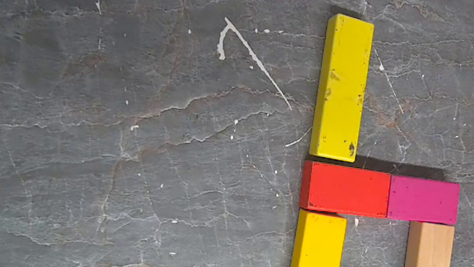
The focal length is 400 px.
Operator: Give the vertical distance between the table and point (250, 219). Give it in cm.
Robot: 0.0 cm
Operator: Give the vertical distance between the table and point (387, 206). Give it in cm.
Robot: 1.5 cm
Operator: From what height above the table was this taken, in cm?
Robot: 24.8 cm
